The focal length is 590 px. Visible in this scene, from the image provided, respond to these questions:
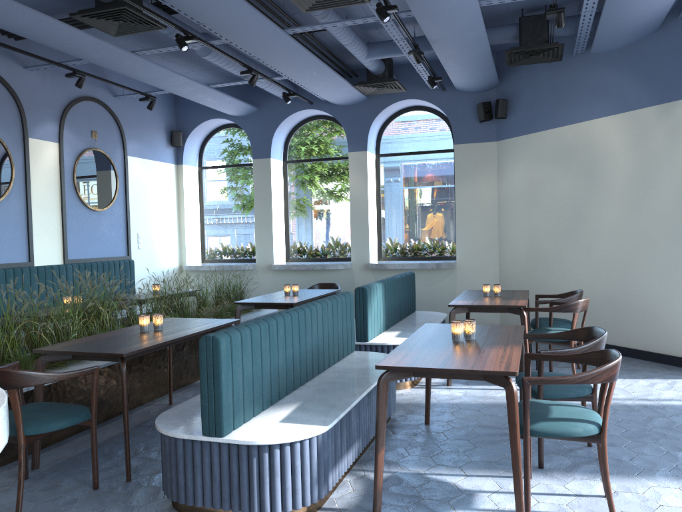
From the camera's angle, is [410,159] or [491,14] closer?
[491,14]

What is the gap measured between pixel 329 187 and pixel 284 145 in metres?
1.06

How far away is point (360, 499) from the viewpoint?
3.17 metres

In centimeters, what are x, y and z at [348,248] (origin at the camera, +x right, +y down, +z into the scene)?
(12, -12, 955)

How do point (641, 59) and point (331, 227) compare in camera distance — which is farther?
point (331, 227)

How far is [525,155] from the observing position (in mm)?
7803

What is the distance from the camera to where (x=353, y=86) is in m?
7.99

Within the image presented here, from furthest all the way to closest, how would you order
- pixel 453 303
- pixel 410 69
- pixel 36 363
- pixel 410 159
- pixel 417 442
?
pixel 410 159
pixel 410 69
pixel 453 303
pixel 417 442
pixel 36 363

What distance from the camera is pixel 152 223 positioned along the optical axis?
364 inches

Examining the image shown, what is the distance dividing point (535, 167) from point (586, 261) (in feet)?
4.74

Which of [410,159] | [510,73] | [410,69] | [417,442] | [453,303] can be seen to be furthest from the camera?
[410,159]

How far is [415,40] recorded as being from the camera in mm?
7005

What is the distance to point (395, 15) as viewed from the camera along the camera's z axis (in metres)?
5.51

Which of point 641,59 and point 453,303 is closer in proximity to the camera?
point 453,303

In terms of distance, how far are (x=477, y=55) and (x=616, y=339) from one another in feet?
11.6

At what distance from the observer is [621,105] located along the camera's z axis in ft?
21.3

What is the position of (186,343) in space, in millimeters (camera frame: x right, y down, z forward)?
(-1496, 850, 5731)

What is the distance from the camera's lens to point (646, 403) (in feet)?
15.7

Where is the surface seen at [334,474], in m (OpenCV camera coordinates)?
(-0.03, 1.17, 3.16)

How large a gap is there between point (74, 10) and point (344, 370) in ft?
16.2

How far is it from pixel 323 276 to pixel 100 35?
4.46 meters

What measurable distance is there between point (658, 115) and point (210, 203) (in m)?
6.99

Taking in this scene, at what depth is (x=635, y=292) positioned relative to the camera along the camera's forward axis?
6415 mm
